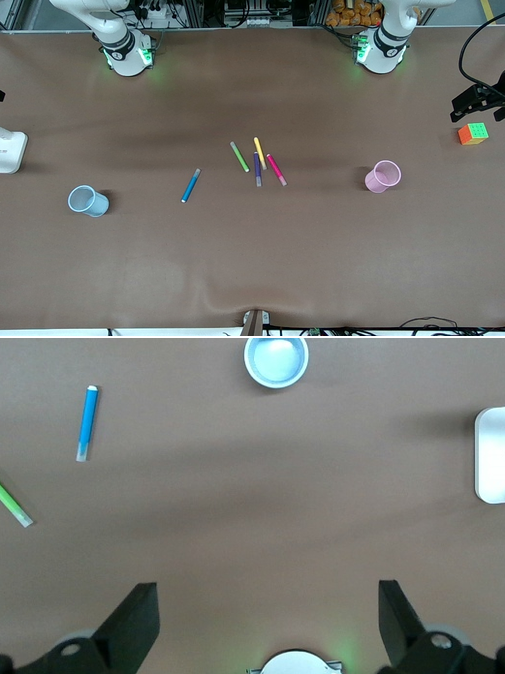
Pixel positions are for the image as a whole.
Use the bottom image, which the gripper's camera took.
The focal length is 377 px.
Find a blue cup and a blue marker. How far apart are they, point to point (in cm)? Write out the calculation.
Blue cup: at (276, 354), depth ≈ 60.7 cm
Blue marker: at (86, 422), depth ≈ 62.9 cm
Difference in the image plane ≈ 33.7 cm
Depth difference = 62.9 − 60.7 = 2.2 cm
Total distance = √(difference in the image plane² + depth difference²) = √(33.7² + 2.2²) = 33.8 cm
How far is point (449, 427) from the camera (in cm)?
64.1
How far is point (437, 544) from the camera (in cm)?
68.3
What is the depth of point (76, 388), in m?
0.63
